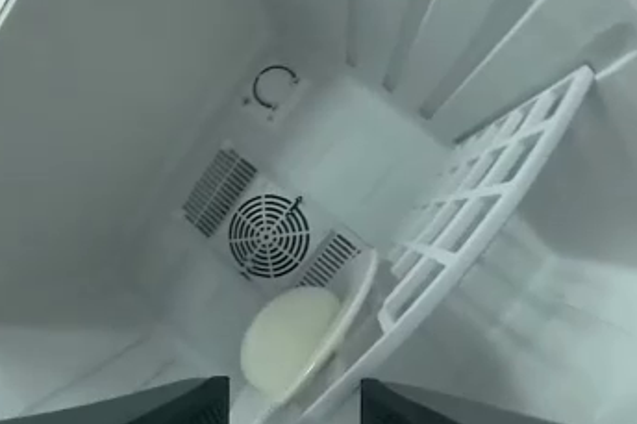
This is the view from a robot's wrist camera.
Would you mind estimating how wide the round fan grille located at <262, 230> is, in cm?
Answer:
Maybe 8.3 centimeters.
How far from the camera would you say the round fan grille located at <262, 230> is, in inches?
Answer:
Approximately 10.8 inches.
